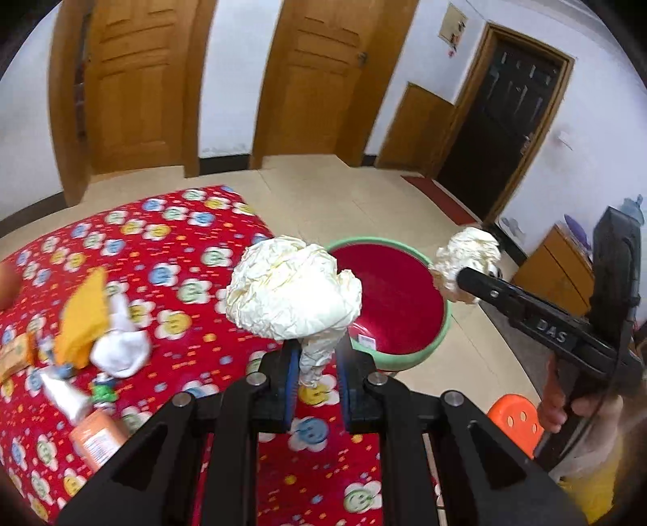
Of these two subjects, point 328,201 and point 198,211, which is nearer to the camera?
point 198,211

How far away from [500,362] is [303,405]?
1241 mm

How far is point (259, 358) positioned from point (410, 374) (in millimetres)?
791

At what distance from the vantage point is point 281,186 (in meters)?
1.511

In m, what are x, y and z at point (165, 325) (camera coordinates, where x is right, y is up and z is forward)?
(-0.162, -0.060, 0.219)

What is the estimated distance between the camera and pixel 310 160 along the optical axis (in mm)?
1888

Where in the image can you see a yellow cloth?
[83, 316]

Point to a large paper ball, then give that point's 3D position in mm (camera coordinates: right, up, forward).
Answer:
[293,293], at (-10, -10, 92)

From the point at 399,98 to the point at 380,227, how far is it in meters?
1.182

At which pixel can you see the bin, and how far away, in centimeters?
[404, 358], 29.6 centimeters

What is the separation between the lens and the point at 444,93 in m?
1.713

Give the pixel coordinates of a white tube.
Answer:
[65, 395]

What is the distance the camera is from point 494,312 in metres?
1.192

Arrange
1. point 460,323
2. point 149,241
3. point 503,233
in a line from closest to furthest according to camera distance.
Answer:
point 149,241
point 460,323
point 503,233

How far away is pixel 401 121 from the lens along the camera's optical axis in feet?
5.917

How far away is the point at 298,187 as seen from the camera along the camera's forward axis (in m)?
1.547

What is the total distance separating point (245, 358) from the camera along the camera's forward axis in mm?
223

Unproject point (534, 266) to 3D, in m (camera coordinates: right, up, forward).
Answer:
(1.470, 0.013, 1.238)

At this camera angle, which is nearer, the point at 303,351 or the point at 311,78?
the point at 303,351

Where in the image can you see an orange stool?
(516, 421)

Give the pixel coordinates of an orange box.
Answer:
[99,439]

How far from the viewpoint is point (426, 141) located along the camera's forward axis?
210.7 cm

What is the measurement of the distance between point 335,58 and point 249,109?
810 millimetres
